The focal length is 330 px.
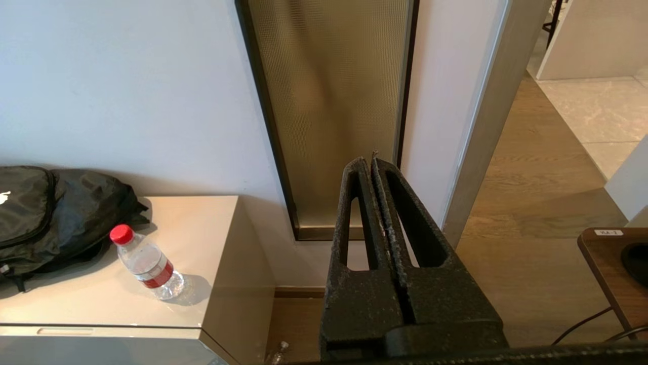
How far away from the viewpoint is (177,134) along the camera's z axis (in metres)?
0.711

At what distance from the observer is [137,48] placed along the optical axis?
22.36 inches

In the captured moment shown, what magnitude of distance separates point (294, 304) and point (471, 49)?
3.570 feet

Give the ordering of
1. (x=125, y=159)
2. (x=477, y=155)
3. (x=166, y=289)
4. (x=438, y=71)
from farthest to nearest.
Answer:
(x=125, y=159)
(x=477, y=155)
(x=166, y=289)
(x=438, y=71)

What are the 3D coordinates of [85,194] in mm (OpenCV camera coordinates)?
(-556, 24, 744)

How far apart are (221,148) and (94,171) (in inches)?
13.85

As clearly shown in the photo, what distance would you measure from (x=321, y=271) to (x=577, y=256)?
1110mm

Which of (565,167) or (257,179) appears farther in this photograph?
(565,167)

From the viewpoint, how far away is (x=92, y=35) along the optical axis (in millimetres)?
552

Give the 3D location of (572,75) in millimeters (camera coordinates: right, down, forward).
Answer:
(1763, -771, 2287)

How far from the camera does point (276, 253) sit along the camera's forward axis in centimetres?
107.2

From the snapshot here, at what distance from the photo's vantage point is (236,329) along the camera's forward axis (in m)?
0.828

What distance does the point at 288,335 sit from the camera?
1212 millimetres

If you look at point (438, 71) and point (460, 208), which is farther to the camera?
point (460, 208)

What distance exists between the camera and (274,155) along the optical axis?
744 millimetres

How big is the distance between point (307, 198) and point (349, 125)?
0.272 m

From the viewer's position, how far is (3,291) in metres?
0.699

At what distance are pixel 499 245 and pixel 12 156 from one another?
1.691 metres

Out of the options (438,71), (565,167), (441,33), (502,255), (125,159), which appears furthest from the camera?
(565,167)

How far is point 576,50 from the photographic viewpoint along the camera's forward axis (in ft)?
7.062

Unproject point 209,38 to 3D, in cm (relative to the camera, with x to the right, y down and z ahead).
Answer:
(-19.7, -24.8, 55.0)

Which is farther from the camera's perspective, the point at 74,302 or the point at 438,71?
the point at 74,302

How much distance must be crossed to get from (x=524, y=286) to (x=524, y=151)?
847mm
